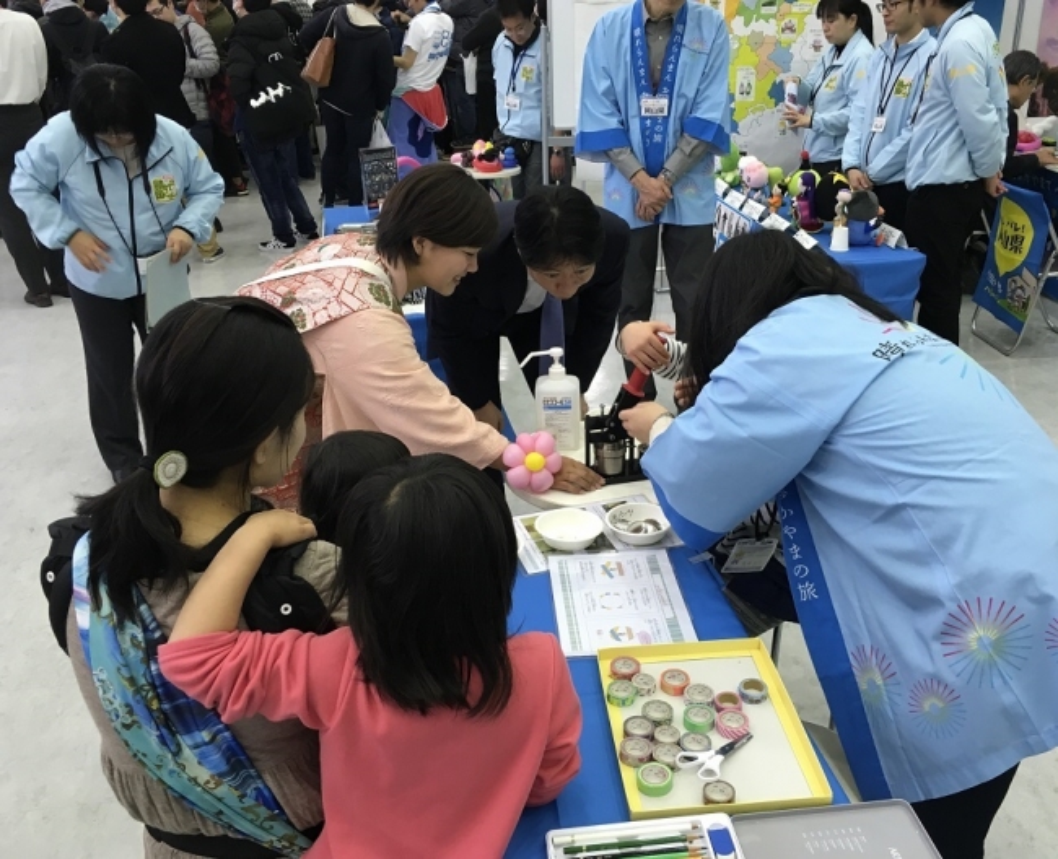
The real width of the yellow plastic tray is roughly 0.28 m.
Side to side, the width of the white plastic container is about 0.09 m.
End to end, the white plastic container spans about 0.22 m.
The estimated length of the paper leaflet on table at [603, 544] is 0.28 m.
The distance from the camera to the blue patterned scarf is 1.80 m.
Looking through the camera, the yellow plastic tray is about 1.96 m away.
